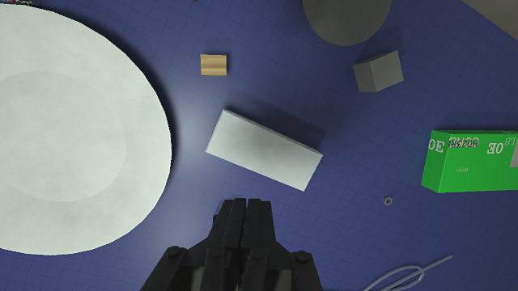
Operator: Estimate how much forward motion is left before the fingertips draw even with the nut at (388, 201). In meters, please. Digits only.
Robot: 0.150
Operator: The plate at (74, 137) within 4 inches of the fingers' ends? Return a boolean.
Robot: false
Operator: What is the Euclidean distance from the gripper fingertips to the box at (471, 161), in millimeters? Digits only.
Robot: 282
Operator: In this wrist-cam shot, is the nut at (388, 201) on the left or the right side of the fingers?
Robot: right
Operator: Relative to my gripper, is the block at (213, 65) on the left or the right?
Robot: left
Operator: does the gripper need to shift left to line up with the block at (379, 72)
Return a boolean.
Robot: false
